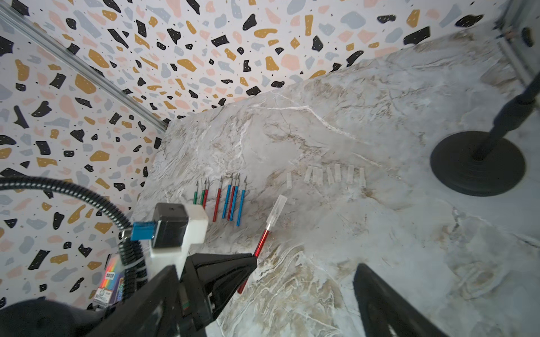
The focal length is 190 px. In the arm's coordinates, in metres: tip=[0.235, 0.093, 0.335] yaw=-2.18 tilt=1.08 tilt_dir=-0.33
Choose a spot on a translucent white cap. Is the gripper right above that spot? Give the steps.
Translucent white cap: pixel (278, 209)
Where the gripper would land: (347, 288)
Error right in the image: about -0.053 m
Error up in the image: about 0.085 m
Image right, in the arm's axes = (cos(yaw), sin(yaw)) = (cos(-2.18), sin(-2.18)) = (-0.572, -0.820)
Image up, in the arm's axes = (-sin(yaw), cos(yaw)) = (0.820, -0.572)
Move = error right * image right + error up * image up = -0.053 * (-0.572, -0.820) + 0.085 * (0.820, -0.572) = (0.100, -0.005) m
Target = tip + move = (0.235, 0.093) + (0.100, -0.005) = (0.335, 0.088) m
Length of the move = sqrt(0.100^2 + (-0.005)^2) = 0.100 m
Lined up (within 0.02 m)? 0.100 >= 0.02, so no
